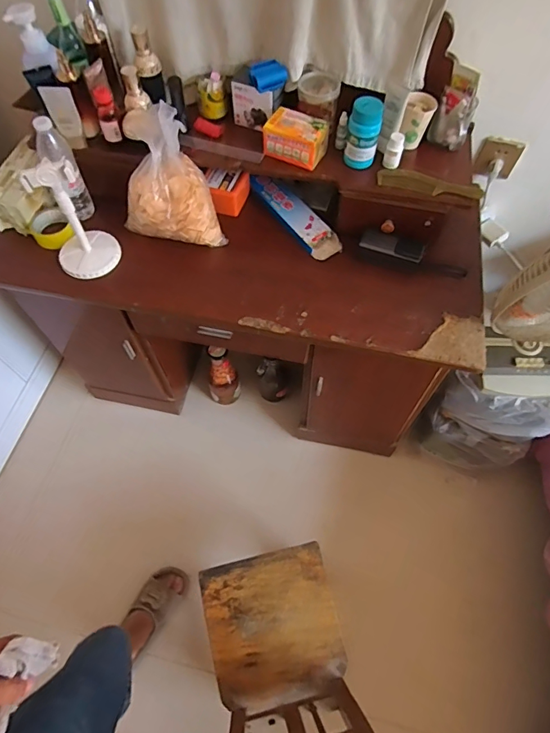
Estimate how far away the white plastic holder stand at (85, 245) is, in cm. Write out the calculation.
Edges: (38, 163), (103, 277)
Physical size ~ 24.9 cm
Apparent size = sqrt((103 - 38)**2 + (277 - 163)**2) = 131 px
Focal length ~ 440 px
Depth = focal length * physical size / apparent size = 440 * 24.9 / 131 = 83.6 cm
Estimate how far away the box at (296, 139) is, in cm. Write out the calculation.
Edges: (263, 127), (326, 150)
Physical size ~ 13.5 cm
Apparent size = sqrt((326 - 263)**2 + (150 - 127)**2) = 67 px
Depth = focal length * physical size / apparent size = 440 * 13.5 / 67 = 88.7 cm
